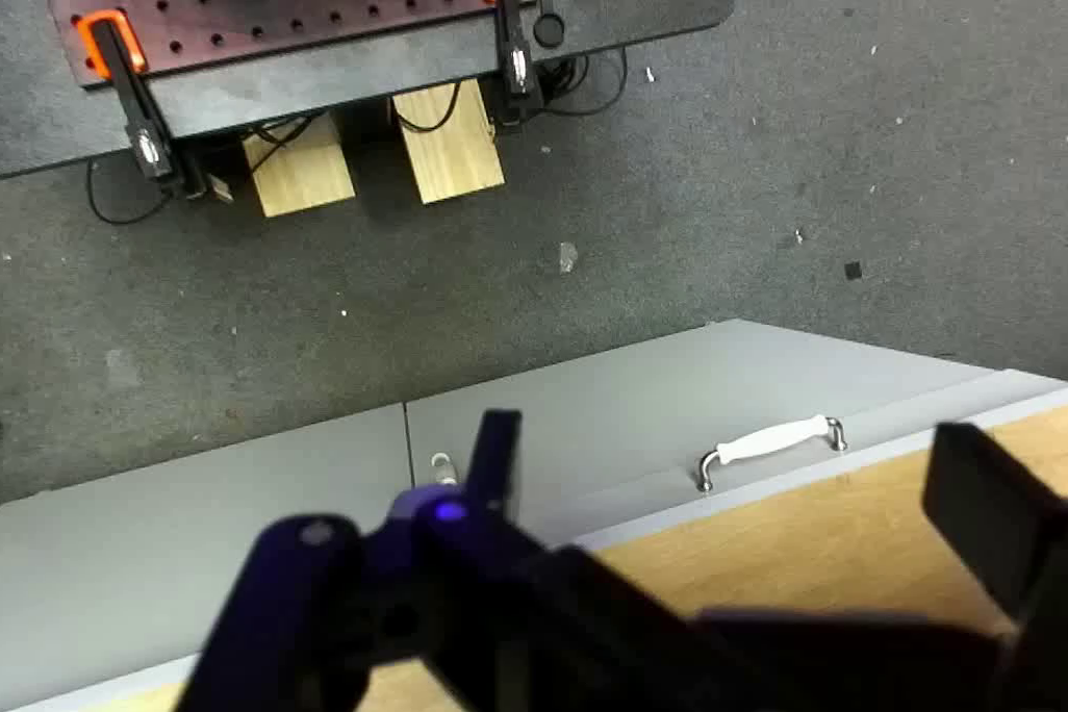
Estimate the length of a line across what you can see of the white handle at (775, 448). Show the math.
Actual span ≈ 13.3 cm
Edges: (697, 473), (842, 428)
Apparent span = √((842 - 697)² + (473 - 428)²) = 152 px
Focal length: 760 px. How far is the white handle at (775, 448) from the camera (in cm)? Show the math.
Distance from the camera = focal length · actual span / apparent span = 760 · 13.3 / 152 = 66.5 cm
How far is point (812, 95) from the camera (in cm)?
150.9
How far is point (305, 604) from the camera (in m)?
0.093
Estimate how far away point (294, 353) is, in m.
1.403
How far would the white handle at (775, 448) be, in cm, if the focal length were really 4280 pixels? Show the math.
Distance from the camera = focal length · actual span / apparent span = 4280 · 13.3 / 152 = 374.5 cm
